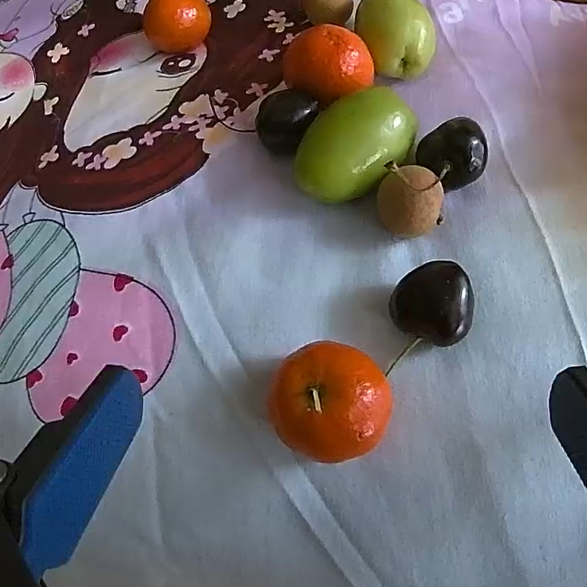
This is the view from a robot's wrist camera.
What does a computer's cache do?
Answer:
It keeps recently or often used data close at hand so it can be reached faster.
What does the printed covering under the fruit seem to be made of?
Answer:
Fabric, by the look of it
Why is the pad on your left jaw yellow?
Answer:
It isn't yellow; it's blue.
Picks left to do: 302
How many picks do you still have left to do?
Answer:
302 picks
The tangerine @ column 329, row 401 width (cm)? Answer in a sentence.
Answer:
The tangerine @ column 329, row 401 has a width of 3.8 cm.
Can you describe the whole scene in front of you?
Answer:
Several pieces of fruit, orange, green, brown and dark, lie on a pale cloth printed with cartoon characters and balloons. Most of them are clustered toward the top, while an orange fruit and a dark one sit closer to my gripper. Parts of the gripper show at the left and right edges.
